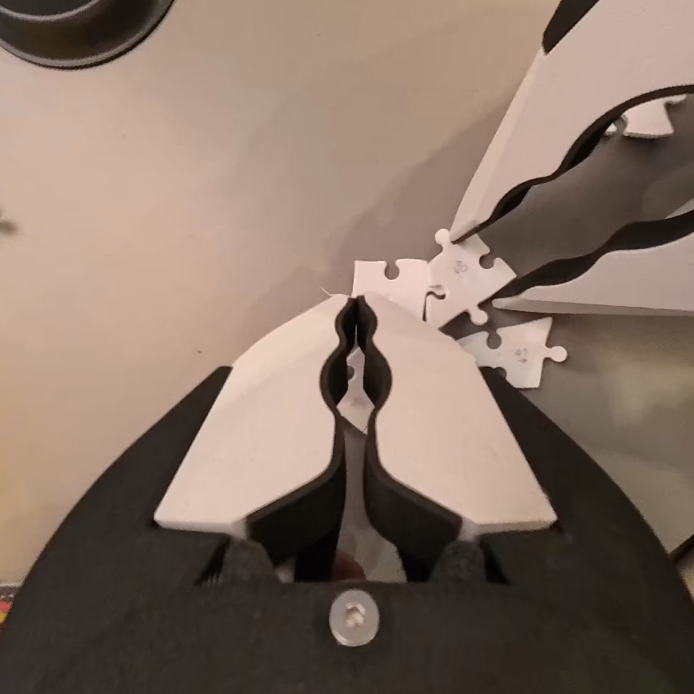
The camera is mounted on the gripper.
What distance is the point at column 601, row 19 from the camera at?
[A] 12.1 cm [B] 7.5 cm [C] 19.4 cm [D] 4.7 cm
B
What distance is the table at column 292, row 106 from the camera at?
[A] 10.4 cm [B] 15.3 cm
B
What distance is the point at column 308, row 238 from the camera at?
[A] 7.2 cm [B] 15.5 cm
B
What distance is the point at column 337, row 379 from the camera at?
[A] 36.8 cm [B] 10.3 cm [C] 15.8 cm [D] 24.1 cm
B
